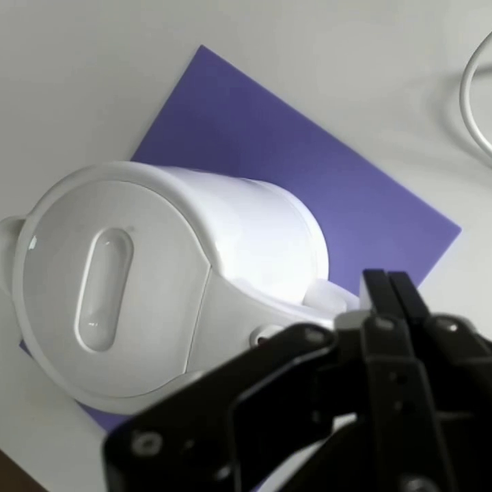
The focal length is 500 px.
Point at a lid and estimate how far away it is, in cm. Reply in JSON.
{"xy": [110, 258], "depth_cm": 23.9}
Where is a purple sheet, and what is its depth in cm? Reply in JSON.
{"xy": [228, 130], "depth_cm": 41.5}
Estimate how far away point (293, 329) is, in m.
0.12
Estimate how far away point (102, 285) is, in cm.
24.1
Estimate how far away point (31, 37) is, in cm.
46.9
